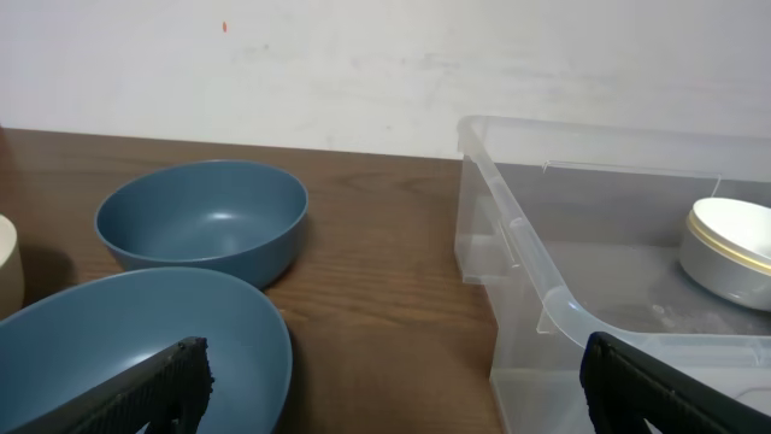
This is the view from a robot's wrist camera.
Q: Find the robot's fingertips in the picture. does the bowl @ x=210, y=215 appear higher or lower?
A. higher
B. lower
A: A
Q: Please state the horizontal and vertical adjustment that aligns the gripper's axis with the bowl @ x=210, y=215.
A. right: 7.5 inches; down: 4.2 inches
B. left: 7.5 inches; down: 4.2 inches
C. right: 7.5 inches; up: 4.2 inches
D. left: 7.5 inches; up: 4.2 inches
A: B
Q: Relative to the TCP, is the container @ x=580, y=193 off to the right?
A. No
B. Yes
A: B
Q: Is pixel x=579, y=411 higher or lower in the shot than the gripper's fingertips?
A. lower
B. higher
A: A
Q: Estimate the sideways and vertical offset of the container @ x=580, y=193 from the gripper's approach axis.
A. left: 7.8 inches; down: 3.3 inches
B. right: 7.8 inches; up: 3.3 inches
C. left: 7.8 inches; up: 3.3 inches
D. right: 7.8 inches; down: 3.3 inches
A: D
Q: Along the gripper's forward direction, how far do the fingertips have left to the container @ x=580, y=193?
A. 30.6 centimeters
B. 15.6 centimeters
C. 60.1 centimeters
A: A
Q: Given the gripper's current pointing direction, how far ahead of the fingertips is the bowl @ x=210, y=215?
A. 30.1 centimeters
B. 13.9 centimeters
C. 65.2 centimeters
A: A
